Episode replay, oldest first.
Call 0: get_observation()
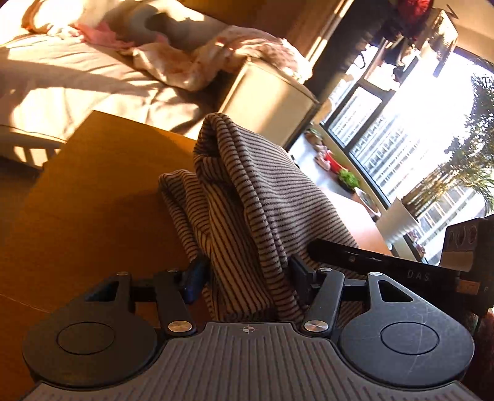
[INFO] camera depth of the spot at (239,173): 13.7 cm
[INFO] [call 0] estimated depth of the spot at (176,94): 59.4 cm
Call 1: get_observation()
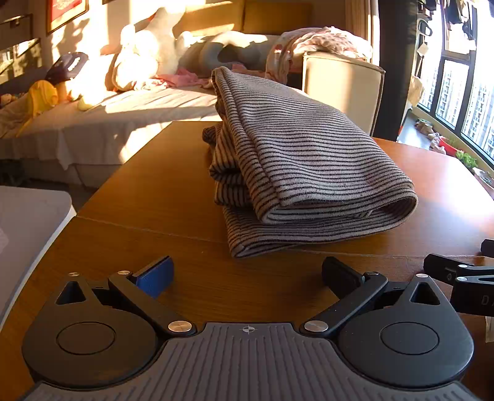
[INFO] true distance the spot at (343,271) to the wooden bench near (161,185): 19.7 cm
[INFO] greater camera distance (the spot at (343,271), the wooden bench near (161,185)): The wooden bench near (161,185)
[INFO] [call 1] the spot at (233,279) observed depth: 15.0 cm
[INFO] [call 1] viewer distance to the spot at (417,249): 16.4 cm
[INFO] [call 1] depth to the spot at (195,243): 17.5 cm
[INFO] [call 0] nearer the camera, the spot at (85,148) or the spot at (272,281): The spot at (272,281)
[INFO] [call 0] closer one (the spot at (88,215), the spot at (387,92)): The spot at (88,215)
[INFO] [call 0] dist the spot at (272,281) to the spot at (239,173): 6.6 cm
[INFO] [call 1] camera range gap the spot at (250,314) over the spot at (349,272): 2.2 cm
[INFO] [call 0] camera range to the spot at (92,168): 19.2 cm
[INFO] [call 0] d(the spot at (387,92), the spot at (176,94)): 281.8 cm
